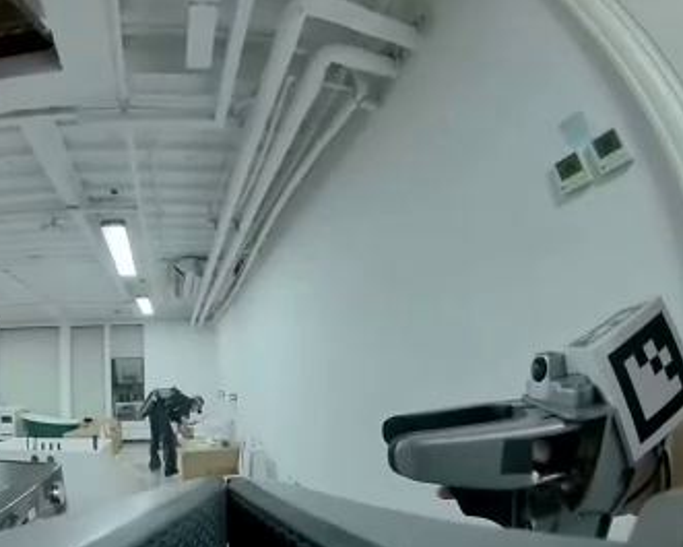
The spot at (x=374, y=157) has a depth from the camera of 152.7 centimeters.
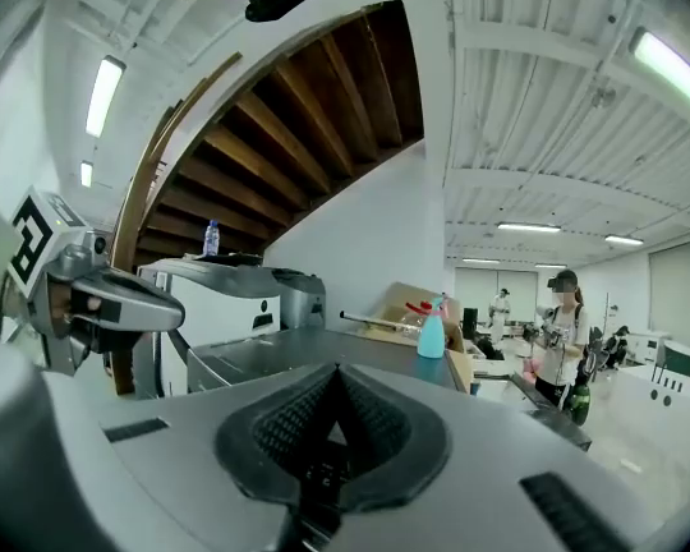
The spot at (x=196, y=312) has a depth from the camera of 57.9 centimeters.
